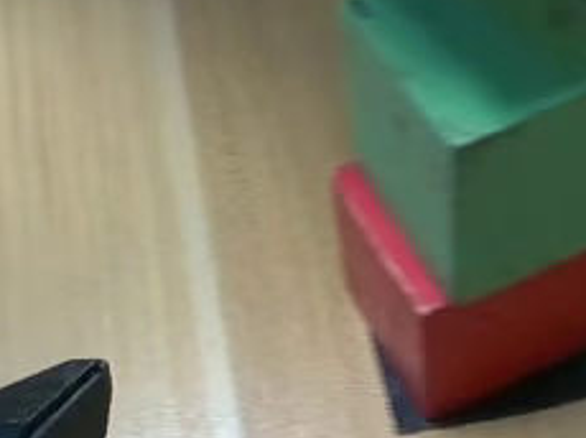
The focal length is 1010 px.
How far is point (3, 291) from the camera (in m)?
0.24
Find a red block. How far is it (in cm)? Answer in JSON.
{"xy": [472, 311], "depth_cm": 18.2}
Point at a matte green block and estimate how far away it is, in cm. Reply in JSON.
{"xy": [515, 108], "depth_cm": 14.9}
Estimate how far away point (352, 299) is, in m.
0.22
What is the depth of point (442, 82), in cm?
15.3
